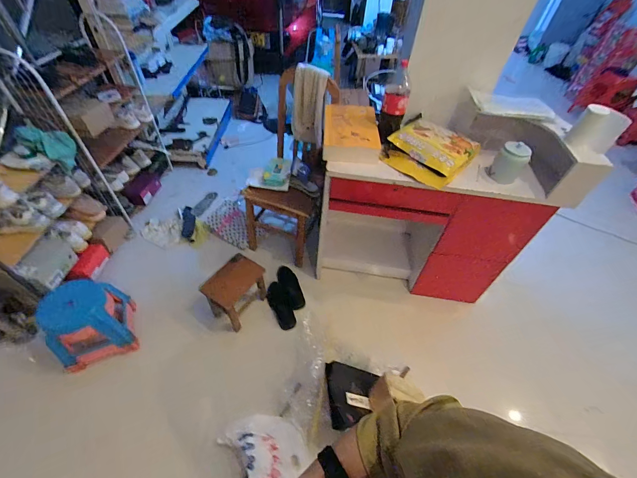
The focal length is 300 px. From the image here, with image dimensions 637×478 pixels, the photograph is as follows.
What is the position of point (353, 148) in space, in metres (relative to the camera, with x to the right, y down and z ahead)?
(0.145, -0.376, 1.248)

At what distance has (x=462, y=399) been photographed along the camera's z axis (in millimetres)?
1518

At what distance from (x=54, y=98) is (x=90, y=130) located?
0.18 meters

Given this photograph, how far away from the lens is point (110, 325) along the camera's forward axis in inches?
54.41

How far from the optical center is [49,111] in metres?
1.47

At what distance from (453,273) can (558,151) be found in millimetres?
787

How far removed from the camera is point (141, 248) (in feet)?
6.47

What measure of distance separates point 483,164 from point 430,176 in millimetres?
257

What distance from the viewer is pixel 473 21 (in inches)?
49.55

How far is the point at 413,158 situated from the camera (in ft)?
4.02

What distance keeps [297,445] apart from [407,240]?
3.816ft

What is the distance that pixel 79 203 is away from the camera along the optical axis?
5.519ft

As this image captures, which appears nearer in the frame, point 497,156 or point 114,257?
point 497,156

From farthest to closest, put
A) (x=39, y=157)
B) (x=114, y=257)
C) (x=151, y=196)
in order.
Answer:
(x=151, y=196) > (x=114, y=257) > (x=39, y=157)

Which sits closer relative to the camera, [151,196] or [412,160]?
[412,160]

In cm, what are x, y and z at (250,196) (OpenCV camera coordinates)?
(-39.2, -24.2, 172.0)

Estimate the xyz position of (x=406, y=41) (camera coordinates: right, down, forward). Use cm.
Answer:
(38.8, -86.9, 132.7)

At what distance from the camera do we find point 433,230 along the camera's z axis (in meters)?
1.50

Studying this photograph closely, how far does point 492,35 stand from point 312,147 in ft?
3.04

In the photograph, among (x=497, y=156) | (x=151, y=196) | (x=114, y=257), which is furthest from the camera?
(x=151, y=196)

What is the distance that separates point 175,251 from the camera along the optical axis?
2012 millimetres

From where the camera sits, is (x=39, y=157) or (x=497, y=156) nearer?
(x=497, y=156)

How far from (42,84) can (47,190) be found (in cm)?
48.8
